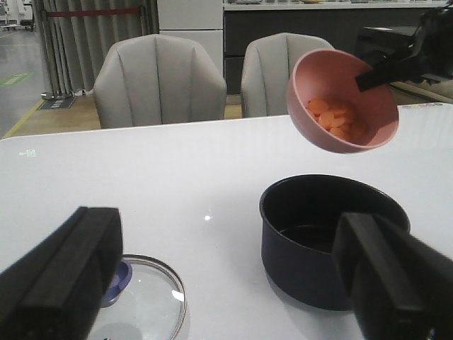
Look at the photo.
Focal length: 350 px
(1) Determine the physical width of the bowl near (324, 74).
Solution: 12.0 centimetres
